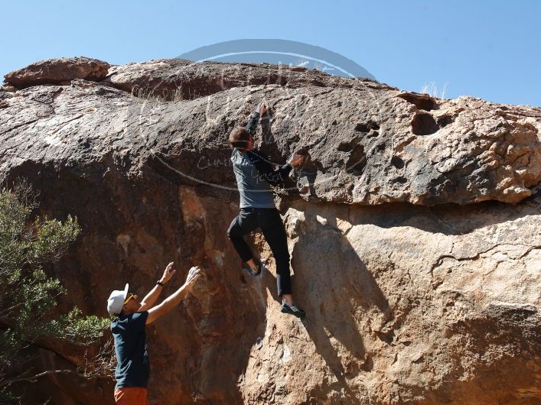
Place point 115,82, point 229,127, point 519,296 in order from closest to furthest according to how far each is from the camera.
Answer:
point 519,296 → point 229,127 → point 115,82

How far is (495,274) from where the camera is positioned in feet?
14.7

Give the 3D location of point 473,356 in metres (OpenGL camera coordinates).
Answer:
(1.43, -1.09, -4.58)

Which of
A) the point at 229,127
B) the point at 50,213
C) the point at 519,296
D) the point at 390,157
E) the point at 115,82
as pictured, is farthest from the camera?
the point at 115,82

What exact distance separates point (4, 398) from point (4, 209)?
1.98m

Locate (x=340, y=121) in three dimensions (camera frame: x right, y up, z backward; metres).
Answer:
(0.61, 0.70, -5.64)

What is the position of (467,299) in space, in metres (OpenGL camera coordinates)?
(1.39, -0.68, -4.56)

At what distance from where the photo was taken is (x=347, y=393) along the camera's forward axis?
5.31 meters

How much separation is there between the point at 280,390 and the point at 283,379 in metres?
0.10

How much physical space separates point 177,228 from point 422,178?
2.89 m

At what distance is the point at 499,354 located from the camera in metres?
4.46

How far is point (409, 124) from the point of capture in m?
5.25

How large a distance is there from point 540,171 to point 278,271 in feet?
7.44

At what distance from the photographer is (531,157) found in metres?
4.82

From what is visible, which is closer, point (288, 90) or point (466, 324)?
point (466, 324)

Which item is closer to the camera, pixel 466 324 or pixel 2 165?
pixel 466 324

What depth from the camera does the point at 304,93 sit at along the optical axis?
6.20 m

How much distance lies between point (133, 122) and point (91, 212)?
3.66ft

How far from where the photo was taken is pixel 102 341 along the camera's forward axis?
7532 mm

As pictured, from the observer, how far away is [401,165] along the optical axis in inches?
201

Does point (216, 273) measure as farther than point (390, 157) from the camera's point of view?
Yes

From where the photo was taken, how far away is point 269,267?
6.12 meters

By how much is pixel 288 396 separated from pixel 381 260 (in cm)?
157
